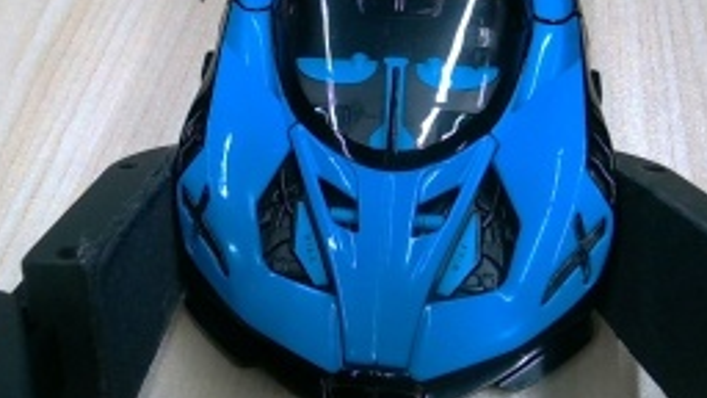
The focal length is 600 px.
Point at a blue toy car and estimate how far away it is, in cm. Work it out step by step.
Position in the image: (396, 164)
Edges: (189, 114), (600, 114)
Apparent span = 600 - 189 = 411 px
Real span: about 5.9 cm
Distance from the camera = focal length * real span / apparent span = 600 * 5.9 / 411 = 8.6 cm
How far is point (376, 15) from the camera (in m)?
0.089
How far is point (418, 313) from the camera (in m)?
0.075
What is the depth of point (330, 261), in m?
0.078
